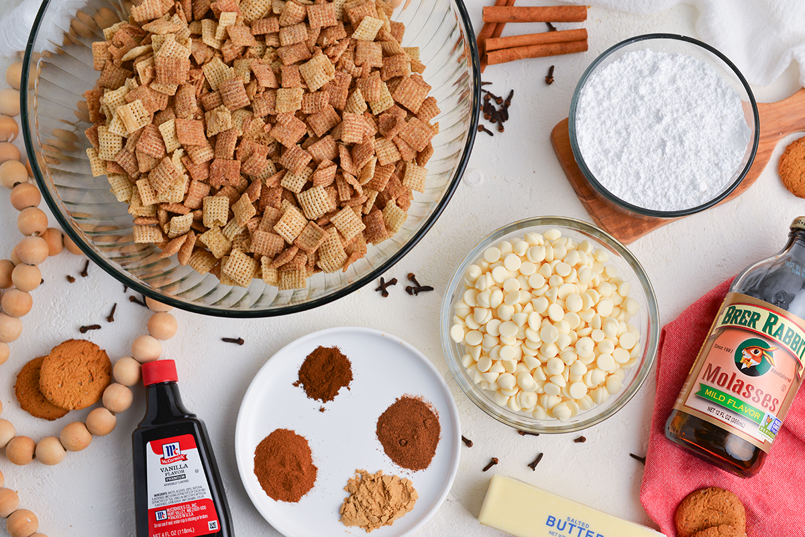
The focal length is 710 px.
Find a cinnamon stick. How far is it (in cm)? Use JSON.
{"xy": [535, 13], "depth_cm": 48.7}
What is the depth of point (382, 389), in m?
0.481
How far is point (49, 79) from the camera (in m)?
0.396
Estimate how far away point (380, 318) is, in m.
0.488
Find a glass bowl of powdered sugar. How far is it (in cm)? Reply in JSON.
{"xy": [663, 125], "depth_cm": 46.1}
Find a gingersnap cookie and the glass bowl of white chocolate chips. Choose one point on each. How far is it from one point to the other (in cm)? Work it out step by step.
Gingersnap cookie: pixel (75, 374), depth ≈ 46.5 cm
Glass bowl of white chocolate chips: pixel (549, 326), depth ≈ 45.2 cm
Offset across the image ≈ 30.9 cm
Depth offset = 46.5 - 45.2 = 1.3 cm
Straight-line distance = √(offset across the image² + depth offset²) = √(30.9² + 1.3²) = 30.9 cm
